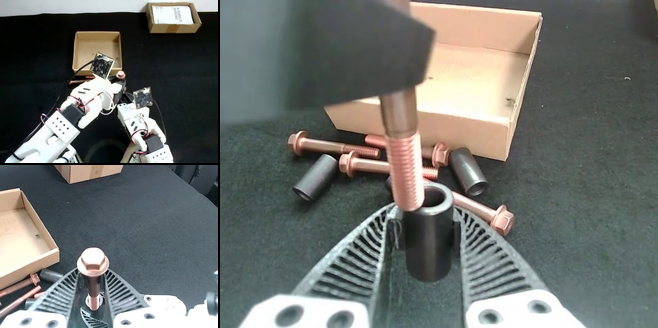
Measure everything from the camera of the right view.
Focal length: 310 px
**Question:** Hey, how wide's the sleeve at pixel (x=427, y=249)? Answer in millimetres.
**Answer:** Roughly 19 mm.

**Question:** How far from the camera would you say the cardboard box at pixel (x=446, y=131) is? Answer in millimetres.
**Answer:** Roughly 231 mm.

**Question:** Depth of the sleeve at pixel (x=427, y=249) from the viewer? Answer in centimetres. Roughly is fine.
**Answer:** Roughly 12 cm.

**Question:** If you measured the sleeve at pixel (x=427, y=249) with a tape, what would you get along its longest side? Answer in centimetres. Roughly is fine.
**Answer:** Roughly 4 cm.

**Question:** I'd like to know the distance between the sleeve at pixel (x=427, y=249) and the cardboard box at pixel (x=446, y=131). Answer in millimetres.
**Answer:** Roughly 129 mm.

